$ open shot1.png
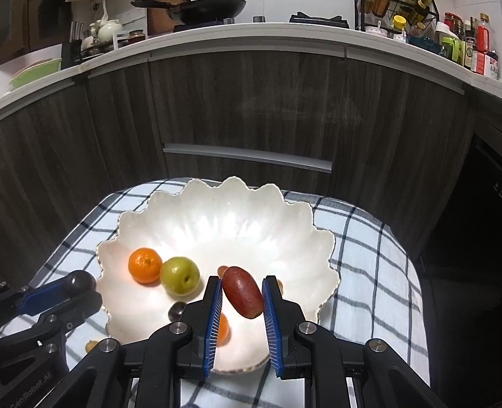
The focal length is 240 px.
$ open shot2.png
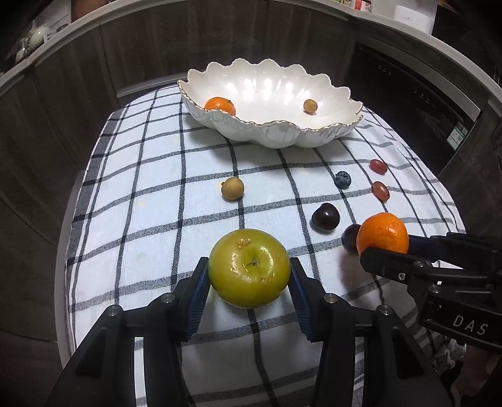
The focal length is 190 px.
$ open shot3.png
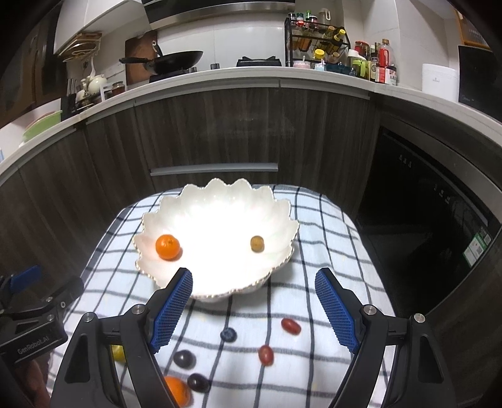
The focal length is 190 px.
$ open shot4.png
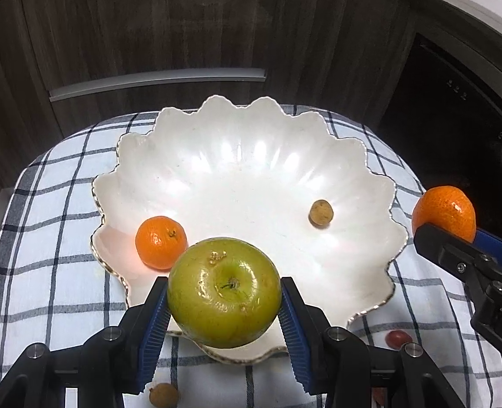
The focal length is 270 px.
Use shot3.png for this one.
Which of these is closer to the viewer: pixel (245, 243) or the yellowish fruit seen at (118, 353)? the yellowish fruit seen at (118, 353)
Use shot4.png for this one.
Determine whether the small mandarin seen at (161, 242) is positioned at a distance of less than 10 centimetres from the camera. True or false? false
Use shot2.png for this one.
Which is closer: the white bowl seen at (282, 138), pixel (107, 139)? the white bowl seen at (282, 138)
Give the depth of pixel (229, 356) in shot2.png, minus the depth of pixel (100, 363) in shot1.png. 6.6 centimetres
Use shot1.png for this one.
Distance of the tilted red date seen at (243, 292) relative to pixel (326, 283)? about 14.4 centimetres
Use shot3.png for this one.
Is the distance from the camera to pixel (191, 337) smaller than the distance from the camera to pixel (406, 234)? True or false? true
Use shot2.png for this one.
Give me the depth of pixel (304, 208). about 19.6 centimetres
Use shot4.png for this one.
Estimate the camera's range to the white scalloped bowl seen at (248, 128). about 31.8 centimetres
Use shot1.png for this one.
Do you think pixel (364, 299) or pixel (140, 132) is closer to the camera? pixel (364, 299)
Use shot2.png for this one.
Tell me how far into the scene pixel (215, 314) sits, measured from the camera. about 13.5 centimetres
